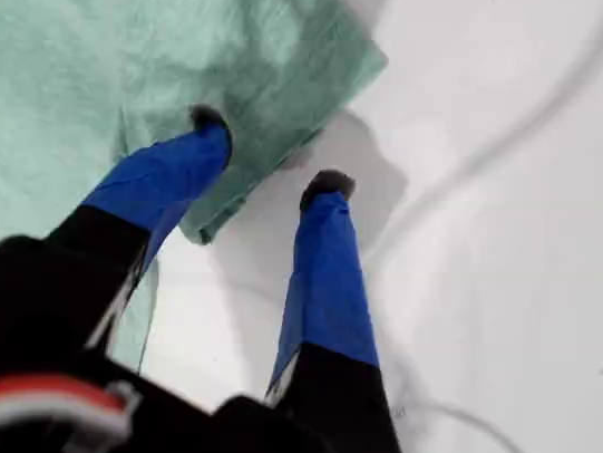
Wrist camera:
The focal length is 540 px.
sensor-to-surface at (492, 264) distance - 24 cm
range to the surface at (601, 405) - 24 cm
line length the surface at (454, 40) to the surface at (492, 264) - 9 cm
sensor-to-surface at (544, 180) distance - 22 cm
